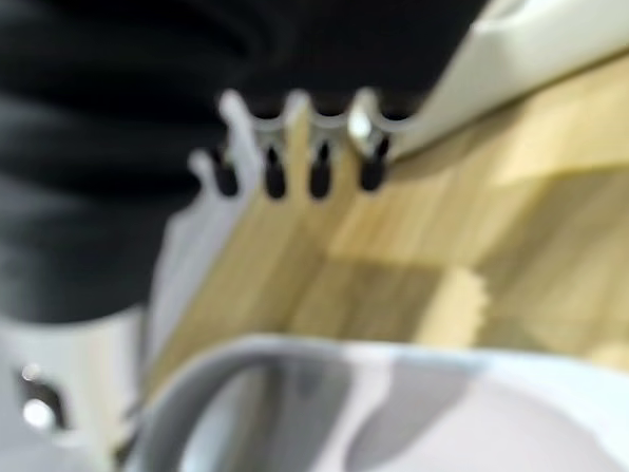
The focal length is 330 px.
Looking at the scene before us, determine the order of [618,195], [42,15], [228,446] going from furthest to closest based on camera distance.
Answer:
[228,446] > [618,195] > [42,15]

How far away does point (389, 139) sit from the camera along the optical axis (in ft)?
0.40

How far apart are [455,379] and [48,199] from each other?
0.553 ft

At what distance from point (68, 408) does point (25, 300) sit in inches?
2.36

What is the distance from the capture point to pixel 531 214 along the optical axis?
201 millimetres

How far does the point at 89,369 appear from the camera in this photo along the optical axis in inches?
4.40

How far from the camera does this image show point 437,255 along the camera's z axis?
8.84 inches

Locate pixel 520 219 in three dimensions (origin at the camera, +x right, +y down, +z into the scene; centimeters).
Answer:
(12.3, -1.0, 20.3)

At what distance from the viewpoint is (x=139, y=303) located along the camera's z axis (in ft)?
0.36

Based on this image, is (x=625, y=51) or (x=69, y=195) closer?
(x=69, y=195)

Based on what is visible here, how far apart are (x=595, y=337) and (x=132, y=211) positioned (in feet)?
0.65

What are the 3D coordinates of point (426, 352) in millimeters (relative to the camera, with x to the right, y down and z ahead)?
(43, 45, 129)

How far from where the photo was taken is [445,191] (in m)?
0.24

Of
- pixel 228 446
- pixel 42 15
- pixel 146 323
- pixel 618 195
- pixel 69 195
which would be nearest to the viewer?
pixel 42 15

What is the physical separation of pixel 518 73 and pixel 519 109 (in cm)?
2.3

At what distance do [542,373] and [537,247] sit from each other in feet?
0.34

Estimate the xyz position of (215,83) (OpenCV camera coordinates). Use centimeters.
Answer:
(-1.9, -2.9, 6.4)

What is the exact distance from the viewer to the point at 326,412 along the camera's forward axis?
20.2 centimetres

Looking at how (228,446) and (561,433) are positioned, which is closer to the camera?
(561,433)

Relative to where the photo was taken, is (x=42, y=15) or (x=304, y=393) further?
(x=304, y=393)

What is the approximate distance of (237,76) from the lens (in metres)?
0.07

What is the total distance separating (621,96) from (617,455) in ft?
0.66

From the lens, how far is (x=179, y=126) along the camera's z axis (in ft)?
0.22
